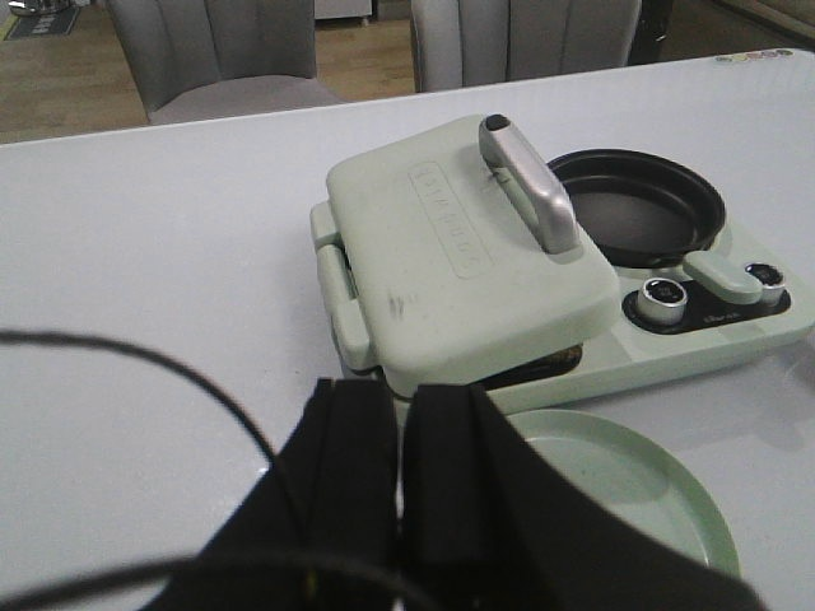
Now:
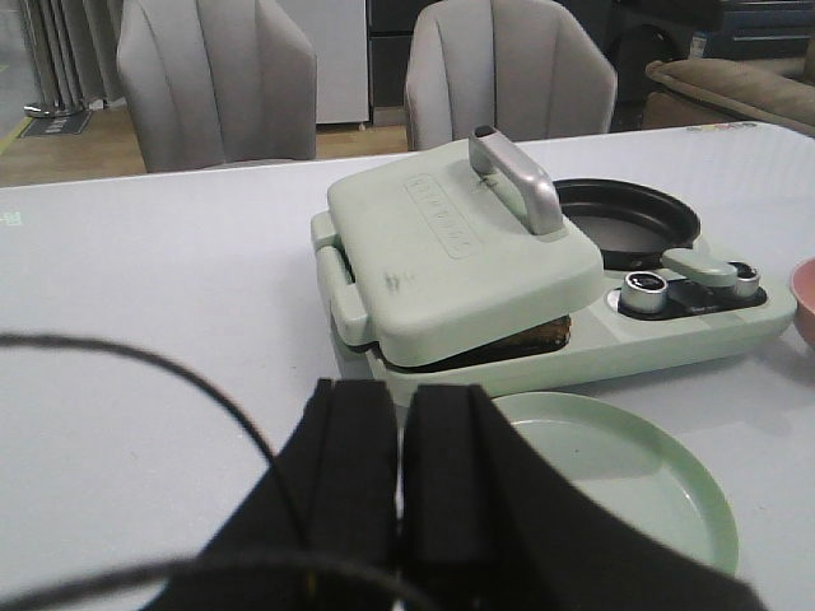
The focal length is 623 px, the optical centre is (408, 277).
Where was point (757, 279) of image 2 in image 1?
[782, 283]
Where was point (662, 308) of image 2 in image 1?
[680, 319]
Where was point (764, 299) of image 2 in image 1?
[788, 305]
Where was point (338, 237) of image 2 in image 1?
[338, 235]
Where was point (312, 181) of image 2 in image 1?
[314, 134]
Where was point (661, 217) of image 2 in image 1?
[684, 196]
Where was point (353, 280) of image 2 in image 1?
[355, 294]
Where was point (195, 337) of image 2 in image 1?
[196, 334]
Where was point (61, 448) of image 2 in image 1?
[69, 468]
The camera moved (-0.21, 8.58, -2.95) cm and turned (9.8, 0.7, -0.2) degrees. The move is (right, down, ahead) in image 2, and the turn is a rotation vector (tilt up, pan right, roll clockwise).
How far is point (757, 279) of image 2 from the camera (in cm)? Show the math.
In image 1: (782, 283)
Lens distortion: small
Corrected for the turn = (782, 283) rotated by (-9.8, -0.7, 0.2) degrees = (778, 392)
Shift in y = 392 - 279 = 113 px
Pixels from centre = 392 - 277 = 115 px
Depth = (focal length · move down - pixels from centre · move ahead) / shift = (623 · 8.58 - 115 · (-2.95)) / 113 = (5345.34 - (-339.25)) / 113 = 5684.59 / 113 = 50.3 cm
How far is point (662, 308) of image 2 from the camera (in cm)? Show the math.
In image 1: (680, 319)
Lens distortion: small
Corrected for the turn = (680, 319) rotated by (-9.8, -0.7, 0.2) degrees = (678, 429)
Shift in y = 429 - 308 = 121 px
Pixels from centre = 429 - 277 = 152 px
Depth = (focal length · move down - pixels from centre · move ahead) / shift = (623 · 8.58 - 152 · (-2.95)) / 121 = (5345.34 - (-448.4)) / 121 = 5793.74 / 121 = 47.9 cm
